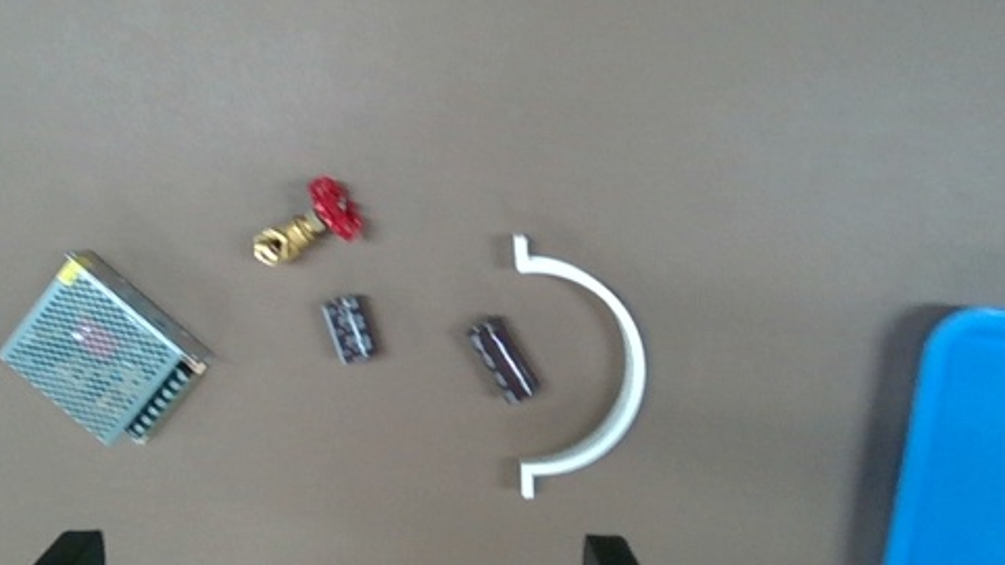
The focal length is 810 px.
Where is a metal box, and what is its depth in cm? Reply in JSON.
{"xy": [92, 347], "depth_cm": 61.3}
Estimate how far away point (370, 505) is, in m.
0.646
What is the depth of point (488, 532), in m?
0.641
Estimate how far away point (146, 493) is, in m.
0.659
